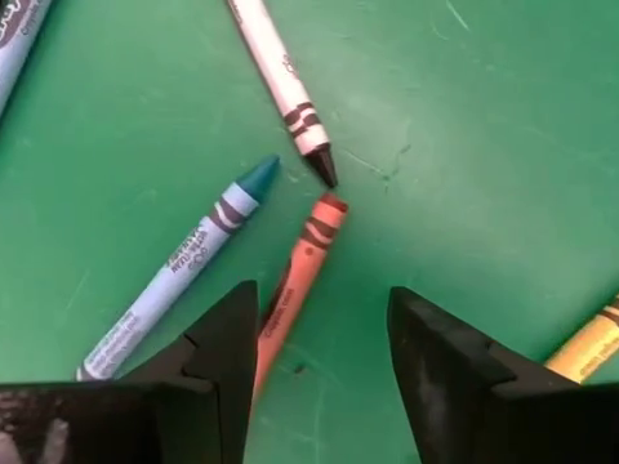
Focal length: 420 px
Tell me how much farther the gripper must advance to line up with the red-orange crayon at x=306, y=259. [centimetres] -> Something like 0.9 cm.
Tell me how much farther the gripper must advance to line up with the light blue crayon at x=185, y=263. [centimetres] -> Something like 0.8 cm.
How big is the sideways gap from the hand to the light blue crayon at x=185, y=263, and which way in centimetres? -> About 3.8 cm left, I think.
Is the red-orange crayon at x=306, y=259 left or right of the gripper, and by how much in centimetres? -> Something like 0.5 cm left.
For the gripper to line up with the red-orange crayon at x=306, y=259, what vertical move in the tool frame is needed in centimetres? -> Move 0.9 cm up.
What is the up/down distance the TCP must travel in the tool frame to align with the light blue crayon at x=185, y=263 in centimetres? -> 0.8 cm up in the tool frame.
